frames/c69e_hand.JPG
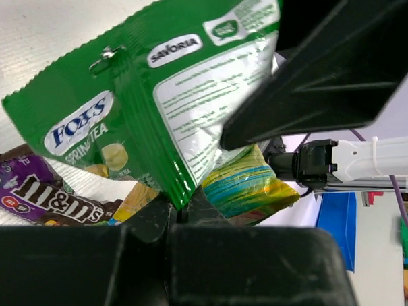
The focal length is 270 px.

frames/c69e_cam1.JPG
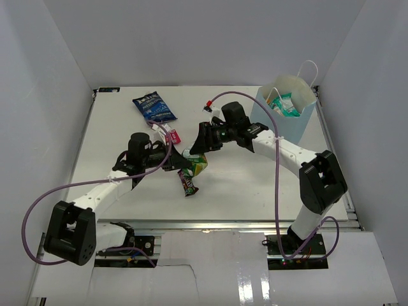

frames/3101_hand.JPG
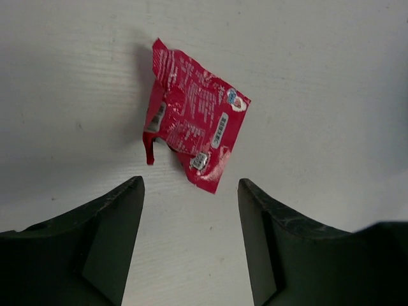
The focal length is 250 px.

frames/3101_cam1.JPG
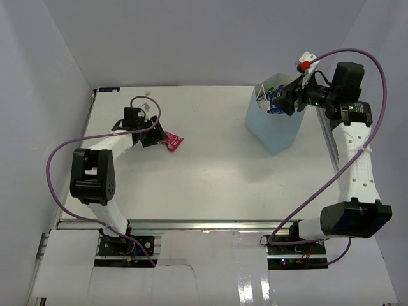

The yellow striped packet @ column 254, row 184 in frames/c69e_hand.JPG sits 14.5 centimeters from the camera.
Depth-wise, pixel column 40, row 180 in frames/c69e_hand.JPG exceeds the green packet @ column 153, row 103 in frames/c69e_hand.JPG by 9.4 centimeters.
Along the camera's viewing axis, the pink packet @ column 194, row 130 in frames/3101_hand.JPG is 17.7 centimeters out.
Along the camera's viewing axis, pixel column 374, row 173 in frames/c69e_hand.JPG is 44.6 centimeters out.
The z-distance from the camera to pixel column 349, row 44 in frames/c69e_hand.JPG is 10.1 centimeters.
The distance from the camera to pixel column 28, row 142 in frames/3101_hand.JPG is 15.2 centimeters.
